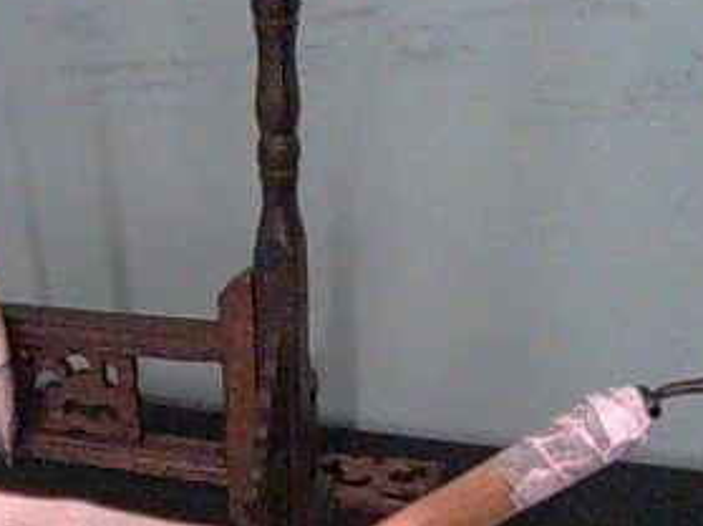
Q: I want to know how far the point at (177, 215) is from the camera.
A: ~0.442 metres
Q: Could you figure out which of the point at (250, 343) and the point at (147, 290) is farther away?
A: the point at (147, 290)
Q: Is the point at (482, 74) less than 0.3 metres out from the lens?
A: no
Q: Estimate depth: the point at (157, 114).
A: ~0.426 metres
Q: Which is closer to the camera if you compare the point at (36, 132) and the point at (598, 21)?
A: the point at (598, 21)
